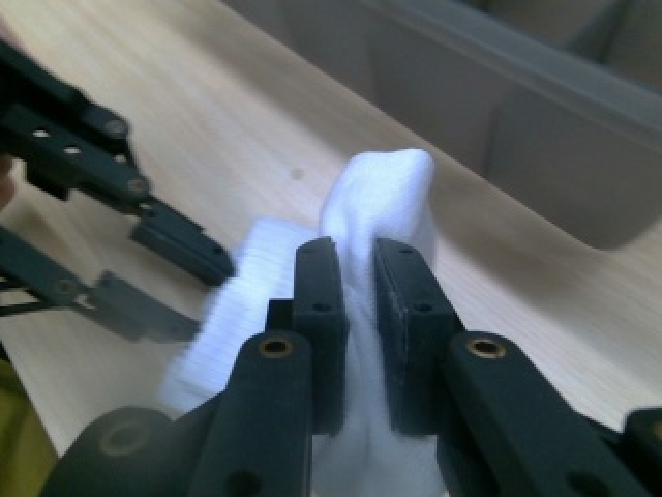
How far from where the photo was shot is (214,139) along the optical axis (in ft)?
0.745

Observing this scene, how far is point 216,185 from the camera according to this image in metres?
0.215

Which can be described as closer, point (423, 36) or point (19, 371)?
point (423, 36)

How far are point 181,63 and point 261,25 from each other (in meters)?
0.052

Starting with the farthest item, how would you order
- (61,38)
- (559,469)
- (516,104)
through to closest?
1. (61,38)
2. (516,104)
3. (559,469)

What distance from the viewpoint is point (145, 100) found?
0.820 ft

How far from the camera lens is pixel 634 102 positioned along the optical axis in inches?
4.00

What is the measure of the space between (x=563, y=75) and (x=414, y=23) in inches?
1.77

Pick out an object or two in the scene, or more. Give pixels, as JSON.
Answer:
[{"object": "white sock", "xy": [377, 197]}]

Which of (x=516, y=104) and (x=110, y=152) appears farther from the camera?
(x=110, y=152)

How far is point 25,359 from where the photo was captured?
192mm

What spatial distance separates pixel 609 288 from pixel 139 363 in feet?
0.594

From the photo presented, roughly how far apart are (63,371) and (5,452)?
0.087m

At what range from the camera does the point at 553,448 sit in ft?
0.160

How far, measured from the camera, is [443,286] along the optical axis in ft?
0.569

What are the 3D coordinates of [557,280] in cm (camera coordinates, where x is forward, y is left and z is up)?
(16.6, -8.2, -1.2)

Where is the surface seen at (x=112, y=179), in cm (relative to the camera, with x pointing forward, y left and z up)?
(15.1, 7.5, 2.4)

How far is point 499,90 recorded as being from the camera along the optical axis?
0.136 m
